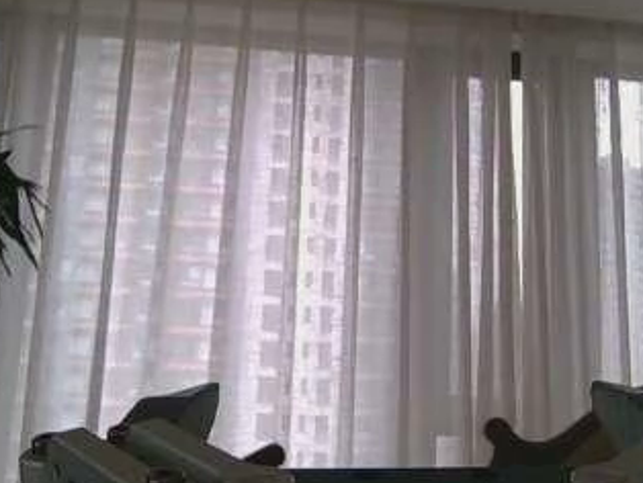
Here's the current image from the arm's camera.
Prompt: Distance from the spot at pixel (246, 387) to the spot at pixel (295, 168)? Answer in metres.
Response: ~0.7 m.

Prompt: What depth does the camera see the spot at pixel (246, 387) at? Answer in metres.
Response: ~2.5 m.

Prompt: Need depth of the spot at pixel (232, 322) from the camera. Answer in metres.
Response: ~2.5 m.

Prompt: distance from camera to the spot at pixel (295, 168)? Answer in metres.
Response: ~2.6 m.

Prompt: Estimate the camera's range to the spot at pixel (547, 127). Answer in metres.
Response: ~2.7 m.

